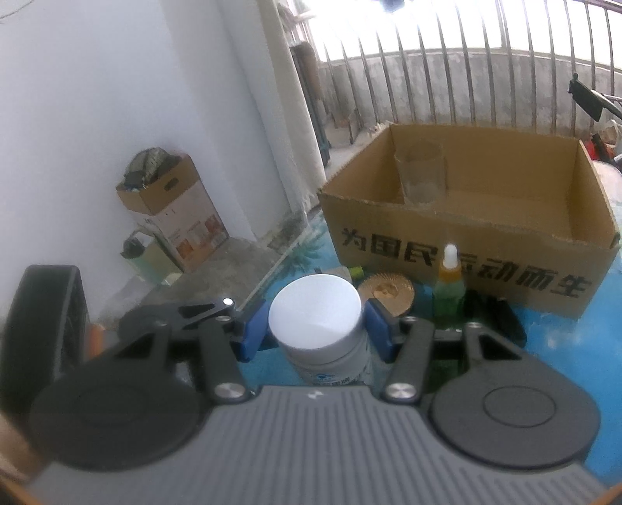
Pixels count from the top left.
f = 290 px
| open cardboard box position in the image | column 467, row 249 |
